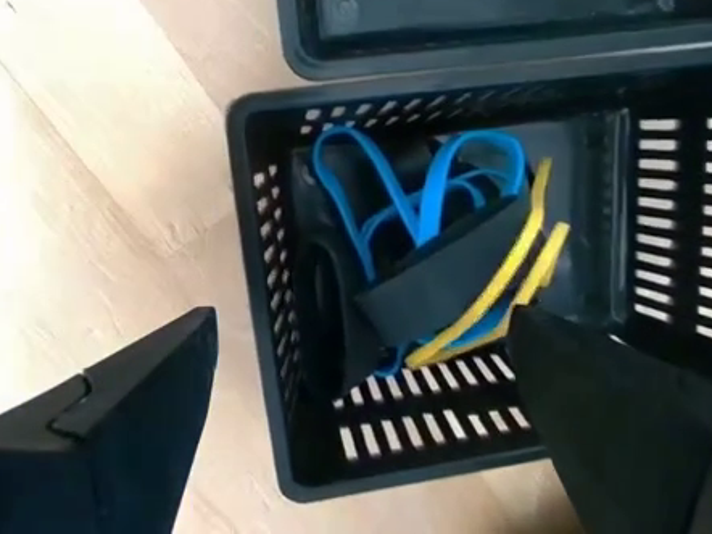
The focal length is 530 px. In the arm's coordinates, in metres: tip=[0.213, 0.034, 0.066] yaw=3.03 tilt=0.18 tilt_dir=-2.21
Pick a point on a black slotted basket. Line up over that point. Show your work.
Black slotted basket: at (709, 229)
Spot straight below the gripper: (336, 261)
Offset right in the picture ≈ 0.121 m
Offset up in the picture ≈ 0.009 m
Picture right, in the arm's axes = (cos(yaw), sin(yaw)) = (cos(3.03), sin(3.03)) = (-0.994, 0.111)
Picture up, in the arm's axes = (-sin(yaw), cos(yaw)) = (-0.111, -0.994)
Move = offset right × picture right + offset up × picture up = 0.121 × (-0.994, 0.111) + 0.009 × (-0.111, -0.994) = (-0.121, 0.004) m
Goal = tip + move = (0.213, 0.034) + (-0.121, 0.004) = (0.092, 0.038) m
Length of the move = √((-0.121)² + 0.004²) = 0.121 m
Already lined up (within 0.02 m)? 0.121 ≥ 0.02, so no
